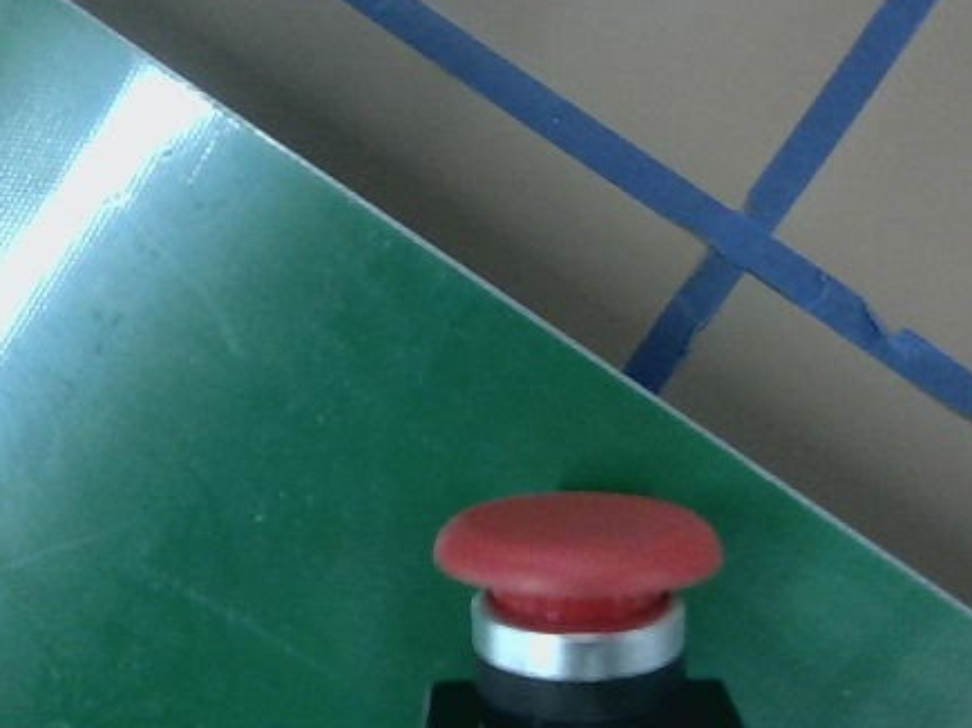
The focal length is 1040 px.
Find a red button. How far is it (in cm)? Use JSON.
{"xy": [566, 561], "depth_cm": 14.8}
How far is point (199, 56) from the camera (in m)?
0.244
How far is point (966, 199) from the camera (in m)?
0.236
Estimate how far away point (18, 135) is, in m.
0.173
